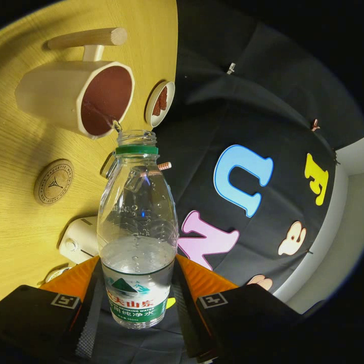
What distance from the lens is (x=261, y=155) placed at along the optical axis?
0.773m

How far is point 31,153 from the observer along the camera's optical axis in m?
0.141

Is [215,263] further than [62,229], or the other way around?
[215,263]

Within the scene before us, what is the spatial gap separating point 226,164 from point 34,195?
71.2 centimetres

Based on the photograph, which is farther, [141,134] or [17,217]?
[17,217]

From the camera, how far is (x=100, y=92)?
0.139m

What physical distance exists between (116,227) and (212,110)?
0.844 metres

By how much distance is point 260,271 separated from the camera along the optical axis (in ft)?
2.373

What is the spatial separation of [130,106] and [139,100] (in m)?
0.053

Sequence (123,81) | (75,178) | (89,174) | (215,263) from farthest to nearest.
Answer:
(215,263)
(89,174)
(75,178)
(123,81)

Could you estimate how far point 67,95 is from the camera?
7.9 cm

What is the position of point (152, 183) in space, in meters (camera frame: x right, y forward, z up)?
(-0.018, 0.103, -0.001)

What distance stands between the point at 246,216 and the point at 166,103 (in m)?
0.652

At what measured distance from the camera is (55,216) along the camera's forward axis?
23.4 cm

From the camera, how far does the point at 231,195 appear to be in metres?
0.724

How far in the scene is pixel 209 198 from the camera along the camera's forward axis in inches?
27.89

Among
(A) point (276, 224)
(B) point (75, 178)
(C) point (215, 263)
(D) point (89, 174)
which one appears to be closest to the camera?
(B) point (75, 178)

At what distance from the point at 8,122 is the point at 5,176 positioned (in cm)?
7.4

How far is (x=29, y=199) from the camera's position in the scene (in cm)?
15.7

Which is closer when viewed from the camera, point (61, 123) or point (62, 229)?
point (61, 123)

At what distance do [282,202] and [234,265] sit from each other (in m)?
0.440

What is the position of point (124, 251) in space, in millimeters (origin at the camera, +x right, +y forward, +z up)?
(-34, 92, -51)

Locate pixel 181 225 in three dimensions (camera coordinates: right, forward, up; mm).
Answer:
(5, 679, -209)
